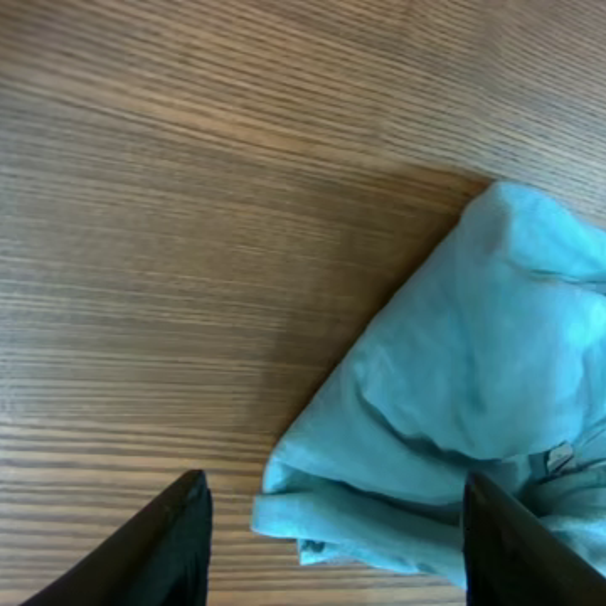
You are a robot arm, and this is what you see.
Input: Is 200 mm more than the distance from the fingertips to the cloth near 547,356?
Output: yes
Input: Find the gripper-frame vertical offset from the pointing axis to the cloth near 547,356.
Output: down 47 mm
